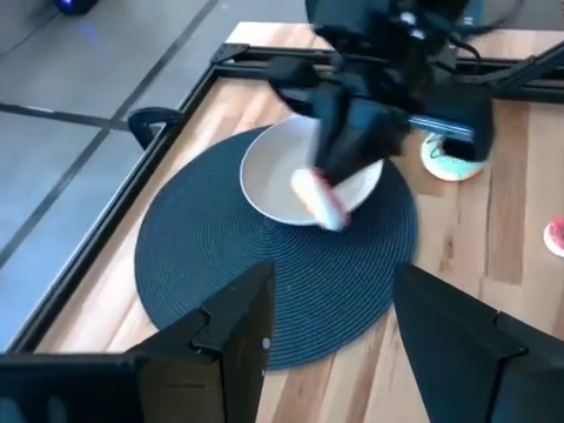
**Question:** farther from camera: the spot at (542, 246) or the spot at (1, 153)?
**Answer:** the spot at (1, 153)

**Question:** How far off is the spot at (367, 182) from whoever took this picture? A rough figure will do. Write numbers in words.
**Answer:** twenty inches

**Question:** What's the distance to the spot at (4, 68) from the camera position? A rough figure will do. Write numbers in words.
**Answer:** one hundred ten inches

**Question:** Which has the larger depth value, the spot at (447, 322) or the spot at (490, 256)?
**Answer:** the spot at (490, 256)

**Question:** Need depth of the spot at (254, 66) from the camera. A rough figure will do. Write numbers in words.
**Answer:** twenty-nine inches

